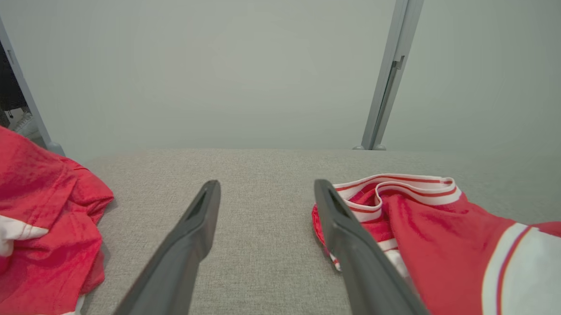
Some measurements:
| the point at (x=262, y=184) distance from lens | 318 mm. |
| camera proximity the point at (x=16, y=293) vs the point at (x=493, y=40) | The point at (x=16, y=293). |
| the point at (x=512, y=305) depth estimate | 154 mm. |
